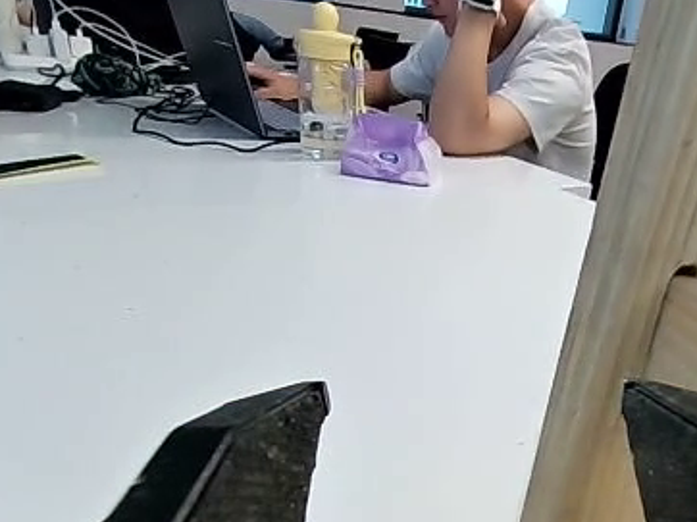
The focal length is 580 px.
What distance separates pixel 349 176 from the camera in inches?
32.33

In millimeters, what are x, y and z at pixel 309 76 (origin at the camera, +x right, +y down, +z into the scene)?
(-46, -241, 851)

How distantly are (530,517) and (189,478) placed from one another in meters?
0.101

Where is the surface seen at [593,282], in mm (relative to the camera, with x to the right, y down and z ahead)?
(52, 4, 119)

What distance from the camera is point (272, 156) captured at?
2.899 ft

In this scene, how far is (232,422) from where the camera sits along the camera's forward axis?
76 millimetres

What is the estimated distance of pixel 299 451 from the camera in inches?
3.57

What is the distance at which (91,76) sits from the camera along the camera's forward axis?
1.135 m

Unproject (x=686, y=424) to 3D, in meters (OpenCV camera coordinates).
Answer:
(0.042, 0.020, 0.065)

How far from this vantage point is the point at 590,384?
118 millimetres

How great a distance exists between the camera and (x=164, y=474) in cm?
6.7

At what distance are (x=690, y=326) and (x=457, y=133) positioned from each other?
33.73 inches

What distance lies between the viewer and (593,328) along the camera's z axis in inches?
4.65

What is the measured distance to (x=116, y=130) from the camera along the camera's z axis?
3.065ft

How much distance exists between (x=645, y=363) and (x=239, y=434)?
87 mm
